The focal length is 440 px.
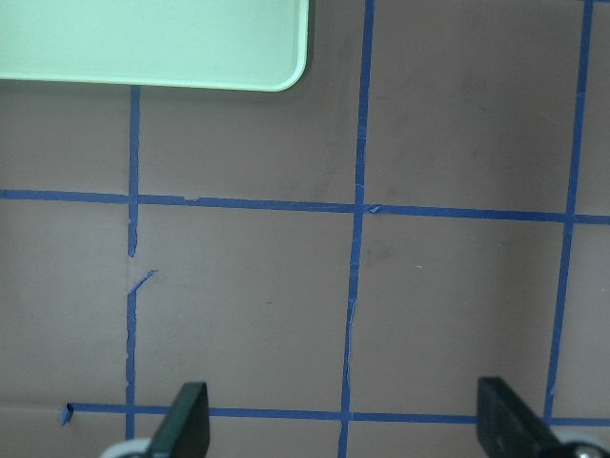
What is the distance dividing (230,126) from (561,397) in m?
0.490

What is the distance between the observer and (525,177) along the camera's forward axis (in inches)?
19.10

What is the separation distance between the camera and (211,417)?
504 mm

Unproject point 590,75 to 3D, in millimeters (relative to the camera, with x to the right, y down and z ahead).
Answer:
(306, -167, 474)

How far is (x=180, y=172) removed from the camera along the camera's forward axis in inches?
18.56

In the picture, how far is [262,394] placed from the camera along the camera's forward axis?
50.3 cm

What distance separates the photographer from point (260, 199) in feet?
1.569

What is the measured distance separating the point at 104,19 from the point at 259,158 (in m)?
0.210

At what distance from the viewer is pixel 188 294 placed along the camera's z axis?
487 millimetres

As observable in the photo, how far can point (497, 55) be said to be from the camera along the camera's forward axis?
0.469 metres

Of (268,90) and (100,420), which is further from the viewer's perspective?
(100,420)

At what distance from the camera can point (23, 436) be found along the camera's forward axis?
499 mm

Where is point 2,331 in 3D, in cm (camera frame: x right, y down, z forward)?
(-33.4, 11.1, 48.4)

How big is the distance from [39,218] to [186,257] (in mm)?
160

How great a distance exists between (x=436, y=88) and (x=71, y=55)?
0.380 m

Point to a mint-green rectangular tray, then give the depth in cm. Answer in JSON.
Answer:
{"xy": [142, 38], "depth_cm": 45.4}
